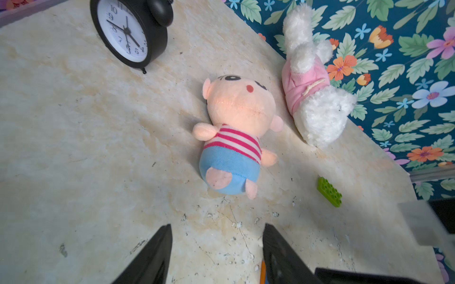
Relative to the jaws, the side-to-side position of the alarm clock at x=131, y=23 is 11.1 cm left.
The camera's distance to the alarm clock comes out to 20.2 cm.
The TCP, moving up or down in the tool frame to center on the alarm clock, needs to go 12.5 cm up.
